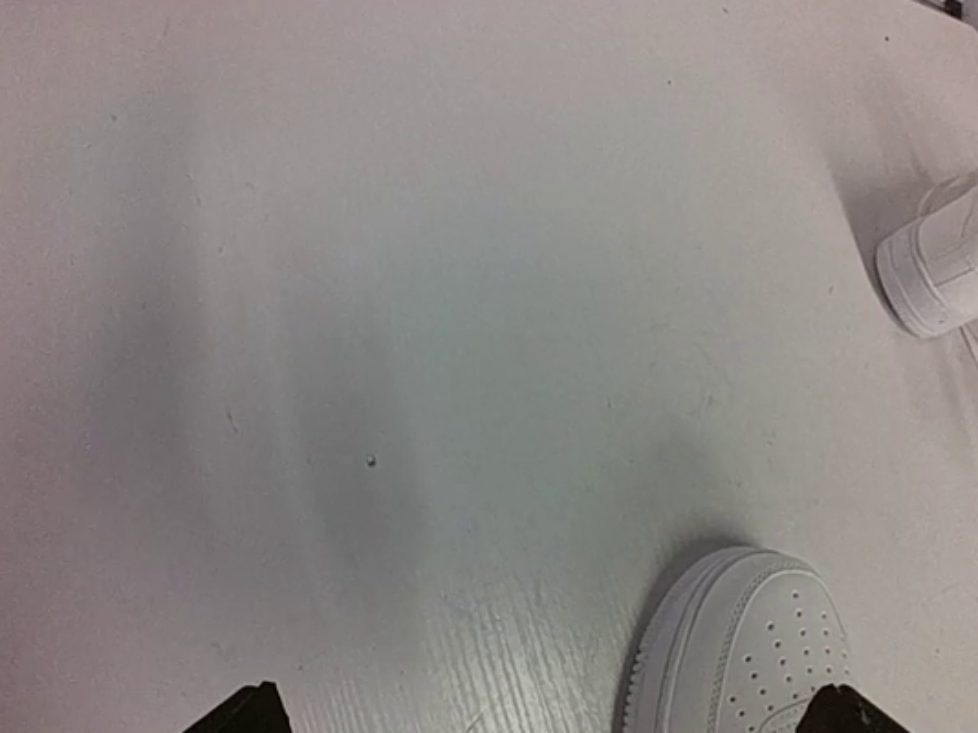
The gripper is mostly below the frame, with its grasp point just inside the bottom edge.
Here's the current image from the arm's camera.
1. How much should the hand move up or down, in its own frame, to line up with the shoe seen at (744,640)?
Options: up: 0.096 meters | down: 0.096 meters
down: 0.096 meters
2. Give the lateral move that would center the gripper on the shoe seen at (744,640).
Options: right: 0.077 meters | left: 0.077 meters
right: 0.077 meters
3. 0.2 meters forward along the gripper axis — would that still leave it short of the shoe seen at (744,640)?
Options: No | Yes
No
